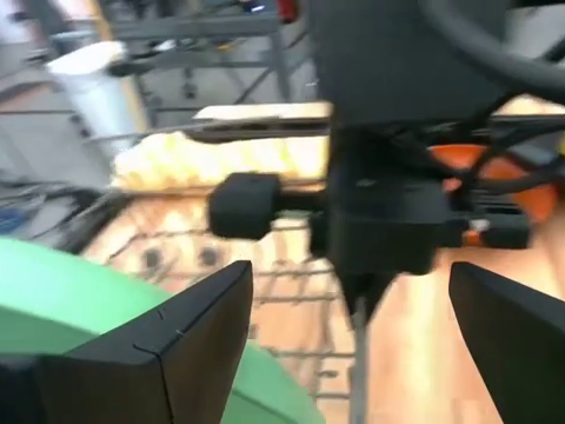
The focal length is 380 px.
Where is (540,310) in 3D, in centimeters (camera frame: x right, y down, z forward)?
(5.0, 1.9, 6.8)

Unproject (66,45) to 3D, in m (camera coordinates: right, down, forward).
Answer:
(-1.503, -1.169, 2.827)

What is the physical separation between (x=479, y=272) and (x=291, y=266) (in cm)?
39.0

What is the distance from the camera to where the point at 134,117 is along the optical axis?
273.9 centimetres

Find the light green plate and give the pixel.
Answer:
(35, 306)

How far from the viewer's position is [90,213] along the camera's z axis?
0.61m

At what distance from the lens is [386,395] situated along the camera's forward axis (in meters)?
0.33

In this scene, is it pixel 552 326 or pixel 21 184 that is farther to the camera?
pixel 21 184

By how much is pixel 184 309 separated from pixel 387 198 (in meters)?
0.09

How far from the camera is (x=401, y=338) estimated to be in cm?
37.2

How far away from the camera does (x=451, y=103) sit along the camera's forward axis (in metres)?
0.11

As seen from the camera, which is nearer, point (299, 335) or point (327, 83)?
point (327, 83)

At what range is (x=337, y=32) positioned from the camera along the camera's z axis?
0.11 metres

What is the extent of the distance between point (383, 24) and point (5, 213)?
2.76m

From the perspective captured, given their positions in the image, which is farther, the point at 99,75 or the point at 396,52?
the point at 99,75

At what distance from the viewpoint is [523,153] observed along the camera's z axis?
45.1 cm

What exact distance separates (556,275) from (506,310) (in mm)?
386

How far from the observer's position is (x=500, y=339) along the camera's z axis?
0.256 feet
